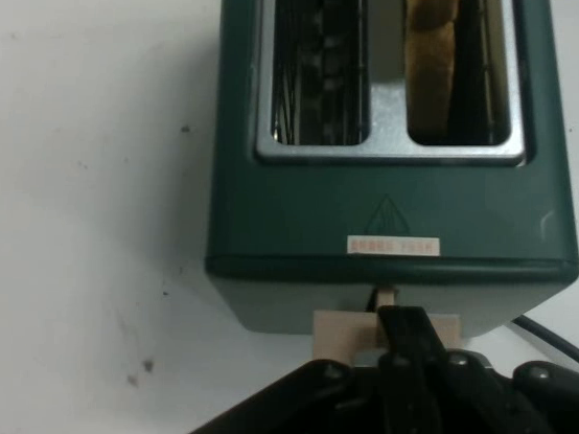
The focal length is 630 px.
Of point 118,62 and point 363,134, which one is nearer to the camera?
point 363,134

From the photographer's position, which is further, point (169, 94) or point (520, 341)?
point (169, 94)

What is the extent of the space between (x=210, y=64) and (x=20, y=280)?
0.589 feet

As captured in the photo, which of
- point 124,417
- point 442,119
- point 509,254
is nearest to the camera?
point 509,254

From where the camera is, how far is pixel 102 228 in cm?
38.8

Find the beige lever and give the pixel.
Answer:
[338,336]

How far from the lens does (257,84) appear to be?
0.762ft

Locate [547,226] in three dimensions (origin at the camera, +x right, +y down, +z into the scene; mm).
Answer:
(85, 3, 210)

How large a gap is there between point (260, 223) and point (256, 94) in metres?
0.049

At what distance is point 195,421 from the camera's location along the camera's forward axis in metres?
0.352

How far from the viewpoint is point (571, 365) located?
35.1cm

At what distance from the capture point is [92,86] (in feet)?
1.368

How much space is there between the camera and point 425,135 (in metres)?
0.237

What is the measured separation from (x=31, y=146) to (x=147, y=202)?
85 millimetres

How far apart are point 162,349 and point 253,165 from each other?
7.18 inches

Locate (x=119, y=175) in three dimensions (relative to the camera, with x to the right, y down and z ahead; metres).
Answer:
(-0.106, -0.026, 0.398)

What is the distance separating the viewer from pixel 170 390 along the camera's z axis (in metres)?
0.357

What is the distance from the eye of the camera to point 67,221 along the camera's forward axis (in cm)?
39.1
